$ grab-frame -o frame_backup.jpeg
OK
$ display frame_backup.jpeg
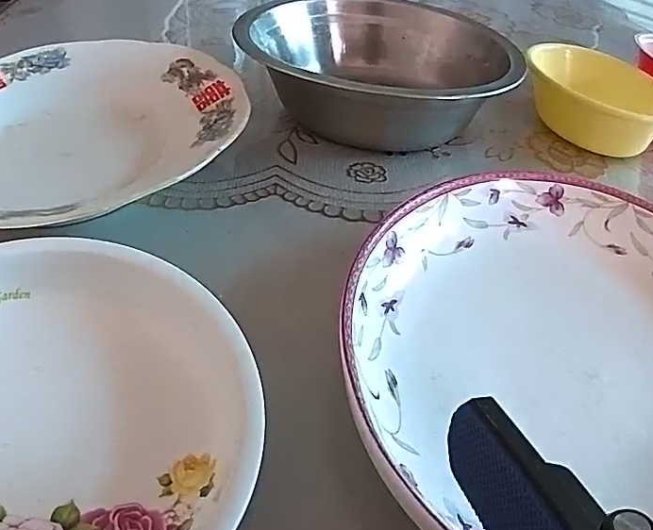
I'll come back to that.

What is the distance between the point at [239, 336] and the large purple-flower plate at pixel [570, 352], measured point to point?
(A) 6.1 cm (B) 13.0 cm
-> (B) 13.0 cm
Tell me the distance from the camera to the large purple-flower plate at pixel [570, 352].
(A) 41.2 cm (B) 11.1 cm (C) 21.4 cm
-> (C) 21.4 cm
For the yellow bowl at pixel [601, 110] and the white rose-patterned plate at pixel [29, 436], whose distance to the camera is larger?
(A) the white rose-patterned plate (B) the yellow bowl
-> (B) the yellow bowl
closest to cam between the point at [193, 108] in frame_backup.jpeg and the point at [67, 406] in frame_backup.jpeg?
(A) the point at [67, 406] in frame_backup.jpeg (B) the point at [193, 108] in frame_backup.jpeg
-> (A) the point at [67, 406] in frame_backup.jpeg
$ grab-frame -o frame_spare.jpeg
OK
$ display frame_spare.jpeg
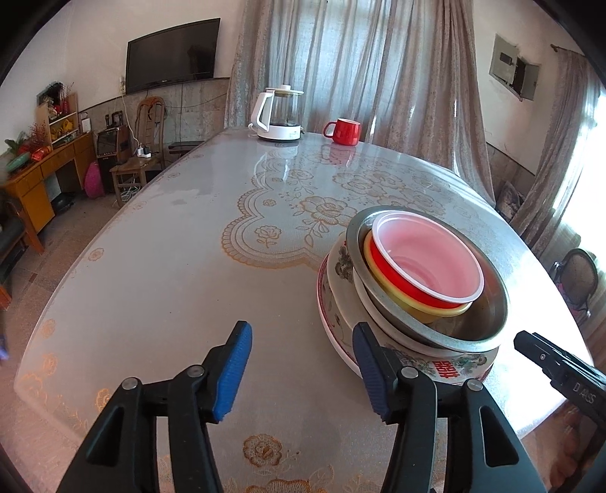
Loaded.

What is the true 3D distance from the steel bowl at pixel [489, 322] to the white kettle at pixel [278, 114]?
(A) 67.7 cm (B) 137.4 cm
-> (A) 67.7 cm
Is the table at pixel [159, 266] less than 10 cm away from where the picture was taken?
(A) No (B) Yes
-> (A) No
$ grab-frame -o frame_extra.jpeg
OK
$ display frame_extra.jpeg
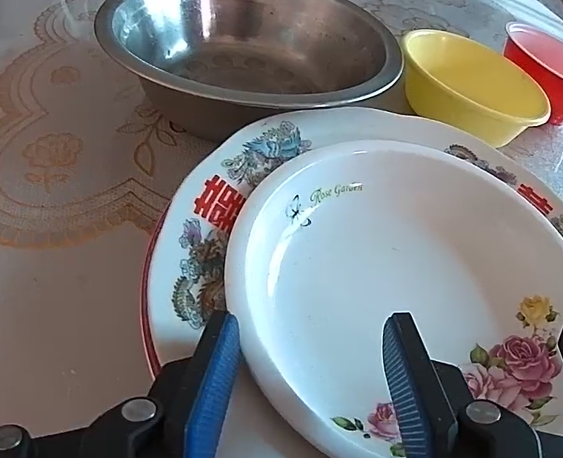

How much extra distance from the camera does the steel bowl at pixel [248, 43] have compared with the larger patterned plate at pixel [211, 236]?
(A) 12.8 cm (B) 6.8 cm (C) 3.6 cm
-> (A) 12.8 cm
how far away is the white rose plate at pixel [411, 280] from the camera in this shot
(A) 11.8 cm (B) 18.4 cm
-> (B) 18.4 cm
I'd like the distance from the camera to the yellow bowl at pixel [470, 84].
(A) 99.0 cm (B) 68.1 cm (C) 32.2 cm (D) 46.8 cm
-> (C) 32.2 cm
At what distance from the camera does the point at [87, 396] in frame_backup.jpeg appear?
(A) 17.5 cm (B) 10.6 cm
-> (A) 17.5 cm
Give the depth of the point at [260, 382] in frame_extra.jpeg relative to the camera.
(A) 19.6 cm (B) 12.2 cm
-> (B) 12.2 cm
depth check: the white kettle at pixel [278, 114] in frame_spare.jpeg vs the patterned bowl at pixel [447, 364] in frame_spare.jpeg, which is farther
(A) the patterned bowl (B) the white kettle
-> (B) the white kettle
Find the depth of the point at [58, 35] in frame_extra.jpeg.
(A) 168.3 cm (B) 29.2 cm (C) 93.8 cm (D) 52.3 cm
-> (B) 29.2 cm
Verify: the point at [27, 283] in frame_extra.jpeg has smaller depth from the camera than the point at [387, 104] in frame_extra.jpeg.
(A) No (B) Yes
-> (B) Yes
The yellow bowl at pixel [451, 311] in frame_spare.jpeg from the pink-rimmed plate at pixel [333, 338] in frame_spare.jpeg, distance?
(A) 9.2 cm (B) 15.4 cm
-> (A) 9.2 cm
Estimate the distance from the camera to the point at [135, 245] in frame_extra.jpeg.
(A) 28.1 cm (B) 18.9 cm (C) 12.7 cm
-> (B) 18.9 cm
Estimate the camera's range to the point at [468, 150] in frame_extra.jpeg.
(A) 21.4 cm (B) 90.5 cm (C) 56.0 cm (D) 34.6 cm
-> (A) 21.4 cm
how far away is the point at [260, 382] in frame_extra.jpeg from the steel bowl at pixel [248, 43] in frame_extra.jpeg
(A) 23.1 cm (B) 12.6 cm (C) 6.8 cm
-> (A) 23.1 cm
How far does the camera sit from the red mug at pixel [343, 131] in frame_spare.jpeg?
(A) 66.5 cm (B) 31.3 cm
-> (A) 66.5 cm
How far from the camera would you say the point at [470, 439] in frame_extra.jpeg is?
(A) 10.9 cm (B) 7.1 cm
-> (B) 7.1 cm
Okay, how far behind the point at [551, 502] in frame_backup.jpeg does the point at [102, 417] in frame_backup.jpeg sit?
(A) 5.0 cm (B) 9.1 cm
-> (B) 9.1 cm
